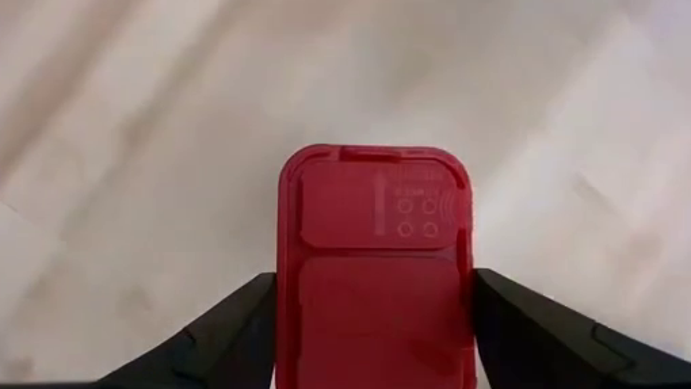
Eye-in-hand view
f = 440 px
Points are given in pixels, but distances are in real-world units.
* **measured distance the point at (218, 102) to the point at (493, 79):** 17 cm.
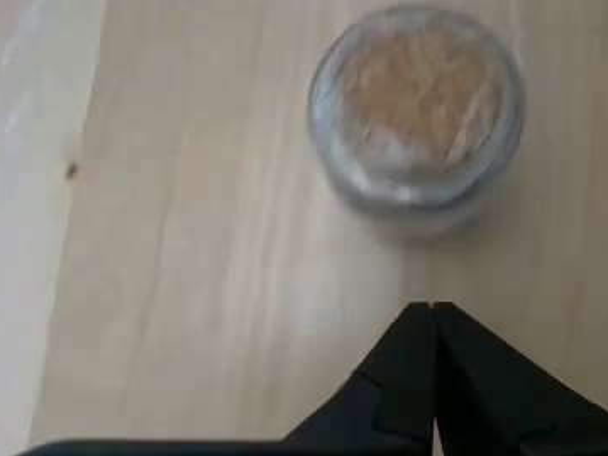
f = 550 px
* **measured distance the point at (7, 143) to the point at (383, 160):** 12 cm.
